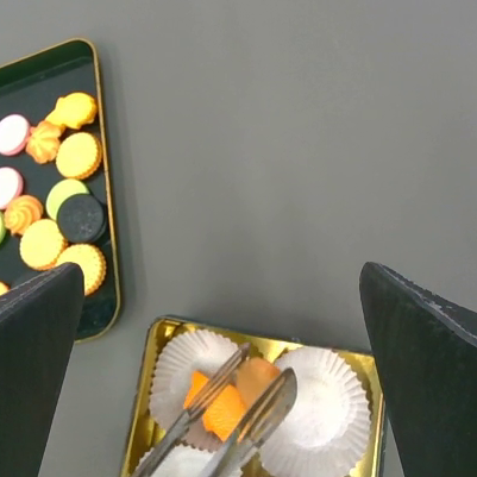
In this picture, the gold tin at (145,433) is positioned, with respect to the white paper cup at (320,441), to the left.
In this photo, the way the cupped orange cookie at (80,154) must go, left or right, to reach the white paper cup is right.
Sliding the white paper cup over to the cupped orange cookie would move it in the image in this vertical direction: up.
